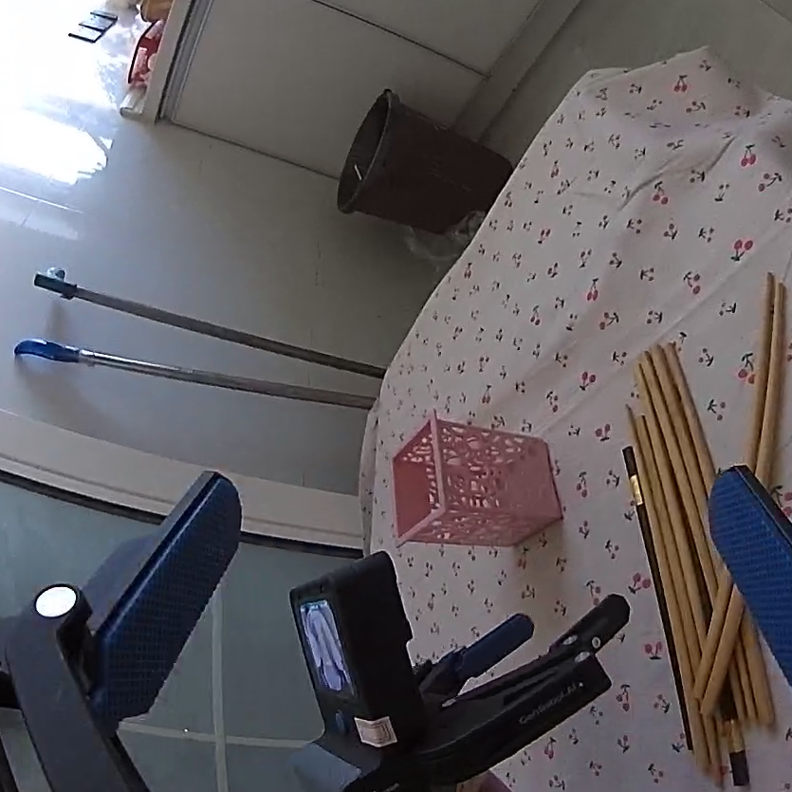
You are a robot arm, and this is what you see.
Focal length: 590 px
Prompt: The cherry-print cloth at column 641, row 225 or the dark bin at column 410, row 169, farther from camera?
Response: dark bin

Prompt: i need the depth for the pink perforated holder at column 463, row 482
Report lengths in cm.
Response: 38.4

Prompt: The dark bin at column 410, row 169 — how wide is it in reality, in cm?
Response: 20.6

